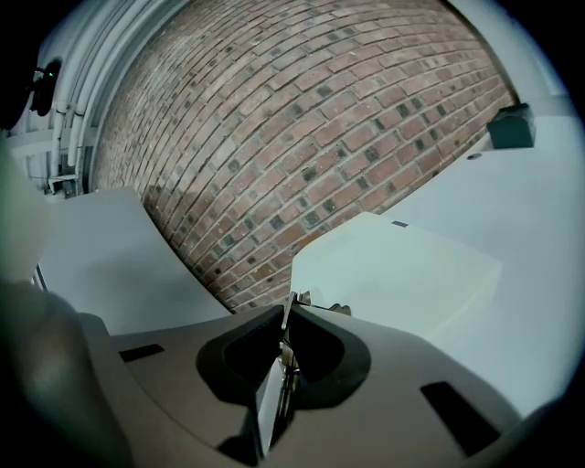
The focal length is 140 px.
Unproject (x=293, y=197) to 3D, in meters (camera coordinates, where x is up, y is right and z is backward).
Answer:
(0.124, 0.014, -0.423)

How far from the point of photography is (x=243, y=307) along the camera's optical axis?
0.645 m

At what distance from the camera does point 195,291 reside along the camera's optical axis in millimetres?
492

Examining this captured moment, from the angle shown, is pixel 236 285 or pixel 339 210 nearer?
pixel 339 210

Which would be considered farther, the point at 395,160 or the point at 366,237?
the point at 395,160

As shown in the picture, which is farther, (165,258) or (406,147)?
(165,258)

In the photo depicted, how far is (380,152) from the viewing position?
1.085 ft

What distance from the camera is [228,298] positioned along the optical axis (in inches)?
25.17

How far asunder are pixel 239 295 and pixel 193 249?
0.309 metres

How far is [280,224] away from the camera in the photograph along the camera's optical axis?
460 mm

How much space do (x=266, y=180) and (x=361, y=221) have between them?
301 mm

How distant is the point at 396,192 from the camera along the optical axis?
364 mm

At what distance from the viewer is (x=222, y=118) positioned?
0.350 m

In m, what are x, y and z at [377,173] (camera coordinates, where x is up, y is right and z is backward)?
(0.195, 0.265, -0.356)

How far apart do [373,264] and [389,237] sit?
6.2cm

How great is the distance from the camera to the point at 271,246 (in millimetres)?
495

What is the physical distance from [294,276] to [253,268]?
0.949 ft
